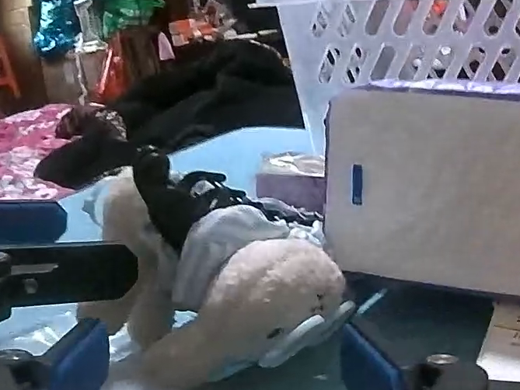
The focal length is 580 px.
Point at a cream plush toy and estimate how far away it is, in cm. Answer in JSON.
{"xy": [261, 288], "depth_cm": 15.1}
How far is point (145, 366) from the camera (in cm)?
17.5
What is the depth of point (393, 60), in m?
0.290
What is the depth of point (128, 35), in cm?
311.9
